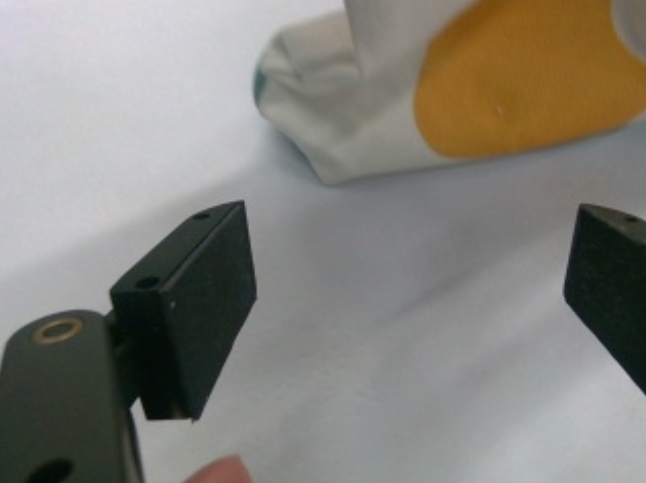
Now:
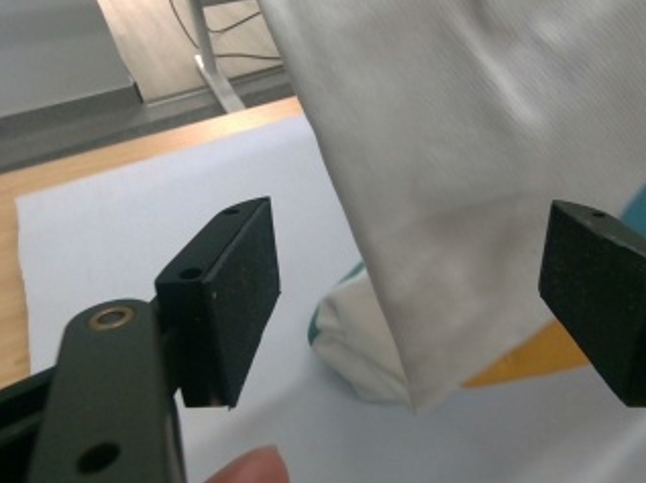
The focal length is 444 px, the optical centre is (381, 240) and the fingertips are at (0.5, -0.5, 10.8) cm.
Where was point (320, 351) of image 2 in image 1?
[271, 113]
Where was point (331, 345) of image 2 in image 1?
[280, 104]
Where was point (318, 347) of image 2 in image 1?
[267, 108]
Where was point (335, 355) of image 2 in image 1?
[287, 118]
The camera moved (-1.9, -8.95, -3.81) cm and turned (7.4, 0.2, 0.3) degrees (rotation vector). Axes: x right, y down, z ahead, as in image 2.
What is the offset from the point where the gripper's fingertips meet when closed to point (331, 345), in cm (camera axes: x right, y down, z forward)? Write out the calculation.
In image 1: (280, 104)
Lens distortion: small
Corrected for the turn = (280, 104) rotated by (-7.4, -0.2, -0.3) degrees = (281, 165)
Parallax in y = 165 - 345 = -180 px
Pixels from centre = 165 - 240 = -75 px
Depth = (focal length × move down - pixels from centre × move ahead) / parallax = (444 × (-8.95) - (-75) × (-3.81)) / (-180) = (-3973.8 - 285.75) / (-180) = -4259.55 / (-180) = 23.7 cm
Right of the camera = (x - centre x) × depth / focal length = (331 - 381) × 23.7 / 444 = -2.7 cm
Down from the camera = (y - centre y) × depth / focal length = (345 - 240) × 23.7 / 444 = 5.6 cm
Offset = (right, down, depth) - fingertips = (-2.7, 5.6, 23.7) - (0.5, -0.5, 10.8) = (-3.2, 6.1, 12.9) cm
Would closing now pinch that exact spot? no
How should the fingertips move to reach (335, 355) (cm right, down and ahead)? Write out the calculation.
In image 1: (287, 118)
Lens distortion: small
Corrected for the turn = (287, 118) rotated by (-7.4, -0.2, -0.3) degrees = (287, 178)
Parallax in y = 178 - 355 = -177 px
Pixels from centre = 178 - 240 = -62 px
Depth = (focal length × move down - pixels from centre × move ahead) / parallax = (444 × (-8.95) - (-62) × (-3.81)) / (-177) = (-3973.8 - 236.22) / (-177) = -4210.02 / (-177) = 23.8 cm
Right of the camera = (x - centre x) × depth / focal length = (335 - 381) × 23.8 / 444 = -2.5 cm
Down from the camera = (y - centre y) × depth / focal length = (355 - 240) × 23.8 / 444 = 6.2 cm
Offset = (right, down, depth) - fingertips = (-2.5, 6.2, 23.8) - (0.5, -0.5, 10.8) = (-3.0, 6.7, 13.0) cm
Would closing now pinch that exact spot? no
